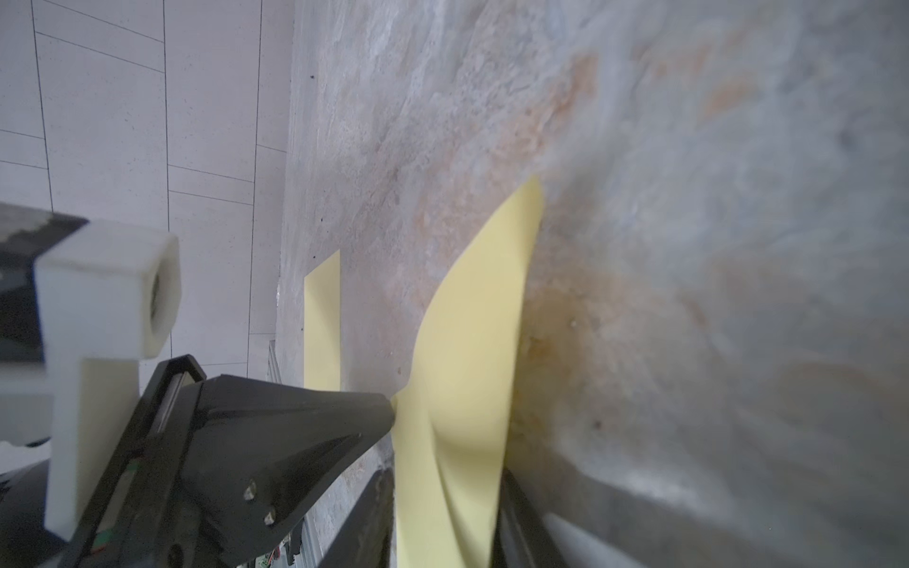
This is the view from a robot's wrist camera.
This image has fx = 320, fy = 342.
teleop check: sideways distance from claw to the paper located at 452,407?
=> About 0.3 centimetres right, I think.
How far ahead, along the approach direction, is the paper located at 452,407 from the gripper fingers?
=> 2.1 centimetres or so.
